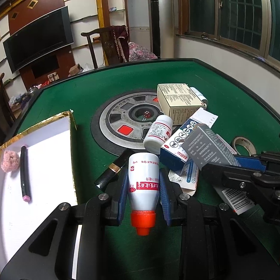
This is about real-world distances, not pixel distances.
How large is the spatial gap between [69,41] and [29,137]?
1.937 m

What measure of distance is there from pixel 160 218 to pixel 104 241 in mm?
107

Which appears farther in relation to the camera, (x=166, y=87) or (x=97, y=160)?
(x=166, y=87)

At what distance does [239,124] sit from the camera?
0.233 metres

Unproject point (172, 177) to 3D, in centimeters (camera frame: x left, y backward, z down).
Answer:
(-3.9, -15.2, 4.5)

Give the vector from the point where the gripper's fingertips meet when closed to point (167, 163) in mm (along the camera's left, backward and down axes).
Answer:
(-29, -21, -9)

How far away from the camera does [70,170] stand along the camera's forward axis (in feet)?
0.604

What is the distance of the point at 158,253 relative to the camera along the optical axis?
0.347ft

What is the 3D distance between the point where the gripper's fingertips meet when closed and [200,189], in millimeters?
86

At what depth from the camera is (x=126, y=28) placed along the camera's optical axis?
93.5 cm

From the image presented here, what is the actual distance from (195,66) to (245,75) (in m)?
0.795

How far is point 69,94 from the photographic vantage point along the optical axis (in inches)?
15.27

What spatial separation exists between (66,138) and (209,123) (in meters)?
0.251

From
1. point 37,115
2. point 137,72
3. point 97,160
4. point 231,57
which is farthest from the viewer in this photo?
point 231,57

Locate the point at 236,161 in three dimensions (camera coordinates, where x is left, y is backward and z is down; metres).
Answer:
(-0.083, -0.091, 0.018)

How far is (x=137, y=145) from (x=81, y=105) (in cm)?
21.6

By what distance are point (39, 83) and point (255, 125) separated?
2.596m

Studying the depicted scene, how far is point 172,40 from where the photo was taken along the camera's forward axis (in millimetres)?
1458

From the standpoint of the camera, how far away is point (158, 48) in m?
1.515

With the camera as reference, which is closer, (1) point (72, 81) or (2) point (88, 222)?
(2) point (88, 222)

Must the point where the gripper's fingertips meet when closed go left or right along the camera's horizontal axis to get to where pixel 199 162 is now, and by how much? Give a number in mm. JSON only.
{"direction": "right", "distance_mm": 50}

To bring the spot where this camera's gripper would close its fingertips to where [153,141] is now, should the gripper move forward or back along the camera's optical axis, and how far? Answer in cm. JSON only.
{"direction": "forward", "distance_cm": 4.7}

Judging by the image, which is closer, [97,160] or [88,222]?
[88,222]

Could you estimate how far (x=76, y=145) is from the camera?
0.712ft

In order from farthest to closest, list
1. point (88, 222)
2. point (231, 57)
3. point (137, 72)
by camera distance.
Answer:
point (231, 57) > point (137, 72) > point (88, 222)

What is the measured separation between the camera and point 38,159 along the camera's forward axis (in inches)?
7.89

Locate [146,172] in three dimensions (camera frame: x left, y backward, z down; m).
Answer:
(-0.005, -0.093, 0.023)
